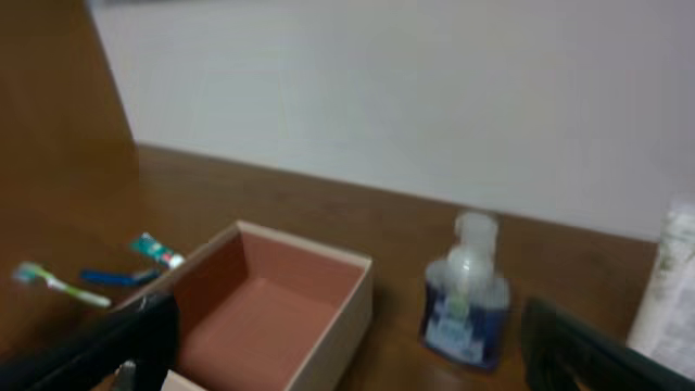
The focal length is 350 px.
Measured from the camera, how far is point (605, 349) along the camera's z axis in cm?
6.5

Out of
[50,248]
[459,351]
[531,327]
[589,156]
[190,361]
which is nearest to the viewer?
[531,327]

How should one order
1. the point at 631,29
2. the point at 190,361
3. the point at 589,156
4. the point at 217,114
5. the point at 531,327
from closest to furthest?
the point at 531,327
the point at 190,361
the point at 631,29
the point at 589,156
the point at 217,114

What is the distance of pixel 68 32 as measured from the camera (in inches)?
33.23

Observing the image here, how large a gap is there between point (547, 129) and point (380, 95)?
0.885 ft

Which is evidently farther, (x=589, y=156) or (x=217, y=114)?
(x=217, y=114)

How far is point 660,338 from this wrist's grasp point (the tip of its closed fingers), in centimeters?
30.0

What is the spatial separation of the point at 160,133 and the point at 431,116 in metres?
0.767

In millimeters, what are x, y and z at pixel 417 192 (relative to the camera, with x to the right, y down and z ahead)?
(141, -2, 678)

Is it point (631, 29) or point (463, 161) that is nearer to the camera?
point (631, 29)

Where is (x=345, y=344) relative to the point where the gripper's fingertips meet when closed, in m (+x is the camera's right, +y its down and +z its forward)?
(0.002, 0.116, 0.256)

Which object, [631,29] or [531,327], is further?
[631,29]

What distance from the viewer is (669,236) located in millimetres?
245

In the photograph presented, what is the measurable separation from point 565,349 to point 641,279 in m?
0.529

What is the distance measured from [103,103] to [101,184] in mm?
319

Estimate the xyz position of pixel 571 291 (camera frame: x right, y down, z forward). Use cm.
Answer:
(29.3, 12.6, 45.0)

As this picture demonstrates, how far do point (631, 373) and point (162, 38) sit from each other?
0.964 metres

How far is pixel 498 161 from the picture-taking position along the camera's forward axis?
1.891 feet

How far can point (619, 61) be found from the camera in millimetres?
446

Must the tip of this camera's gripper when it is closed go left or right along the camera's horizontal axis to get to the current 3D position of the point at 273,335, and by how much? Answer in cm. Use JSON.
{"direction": "left", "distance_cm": 8.2}

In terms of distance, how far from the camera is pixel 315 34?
0.623 m

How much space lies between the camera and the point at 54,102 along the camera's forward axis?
0.851 meters

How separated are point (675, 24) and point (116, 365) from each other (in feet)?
1.957

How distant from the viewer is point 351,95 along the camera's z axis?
645mm

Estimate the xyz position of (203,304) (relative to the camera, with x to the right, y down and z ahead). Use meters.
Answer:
(-0.167, 0.132, 0.417)

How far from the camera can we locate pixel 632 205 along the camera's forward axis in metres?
0.513

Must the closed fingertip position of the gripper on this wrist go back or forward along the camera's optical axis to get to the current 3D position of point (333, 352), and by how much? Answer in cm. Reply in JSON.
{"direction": "forward", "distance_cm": 22.9}
